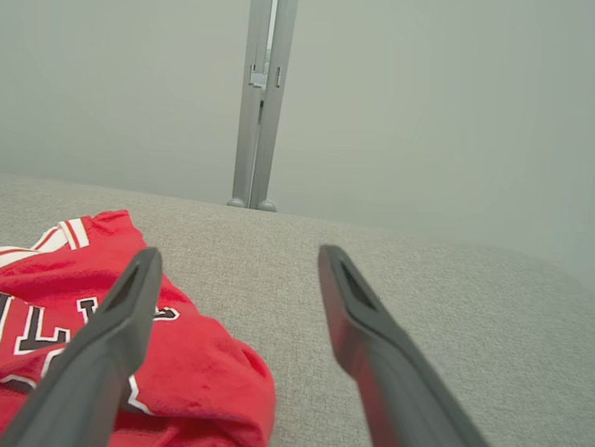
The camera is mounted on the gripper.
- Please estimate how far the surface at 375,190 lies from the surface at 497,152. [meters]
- Straight line: 0.220 m.
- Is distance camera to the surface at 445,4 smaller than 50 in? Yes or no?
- yes
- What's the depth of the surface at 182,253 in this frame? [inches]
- Depth: 14.1 in.
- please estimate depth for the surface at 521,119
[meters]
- The surface at 521,119 sits about 0.767 m away.
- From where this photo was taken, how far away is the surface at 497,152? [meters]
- 0.792 m or so.
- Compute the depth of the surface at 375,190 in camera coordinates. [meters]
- The depth is 0.821 m.
